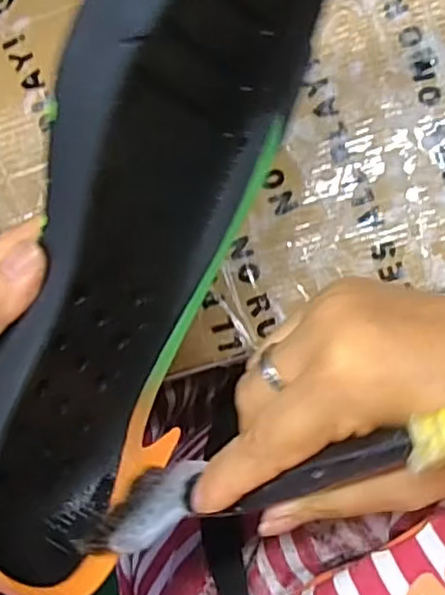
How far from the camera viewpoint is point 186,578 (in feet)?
1.192

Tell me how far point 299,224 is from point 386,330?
16.2 cm

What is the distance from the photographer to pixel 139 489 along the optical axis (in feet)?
0.883

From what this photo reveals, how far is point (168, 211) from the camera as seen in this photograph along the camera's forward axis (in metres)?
0.266

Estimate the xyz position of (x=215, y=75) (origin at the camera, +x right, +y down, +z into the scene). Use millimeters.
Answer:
(-2, -87, 256)

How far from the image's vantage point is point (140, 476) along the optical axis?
276mm

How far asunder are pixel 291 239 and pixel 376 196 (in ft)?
0.162

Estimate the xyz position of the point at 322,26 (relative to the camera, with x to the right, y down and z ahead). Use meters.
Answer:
(0.054, -0.142, 0.341)

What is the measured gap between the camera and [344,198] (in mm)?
335

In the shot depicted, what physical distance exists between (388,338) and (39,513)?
0.156 m

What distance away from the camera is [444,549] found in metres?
0.199

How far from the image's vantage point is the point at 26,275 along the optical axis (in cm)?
22.0

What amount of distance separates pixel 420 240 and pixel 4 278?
0.206m

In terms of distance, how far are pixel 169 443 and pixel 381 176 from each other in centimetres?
17.2

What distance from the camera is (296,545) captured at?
12.41 inches

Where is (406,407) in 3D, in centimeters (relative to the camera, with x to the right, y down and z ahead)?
(5.2, 3.1, 17.6)

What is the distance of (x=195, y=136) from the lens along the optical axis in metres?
0.262
